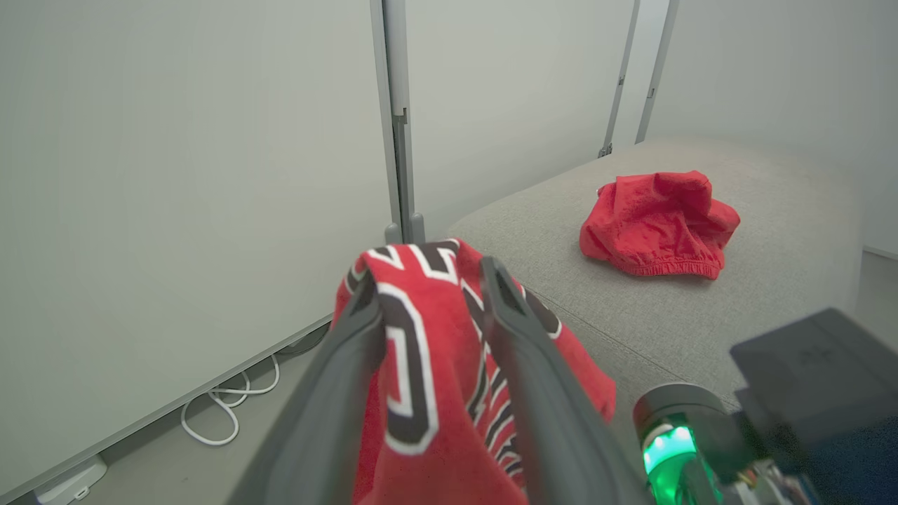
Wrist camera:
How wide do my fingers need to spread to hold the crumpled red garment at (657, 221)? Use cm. Approx. 12cm
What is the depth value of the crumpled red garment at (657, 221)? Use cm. Approx. 43cm
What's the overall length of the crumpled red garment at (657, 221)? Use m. Approx. 0.19m
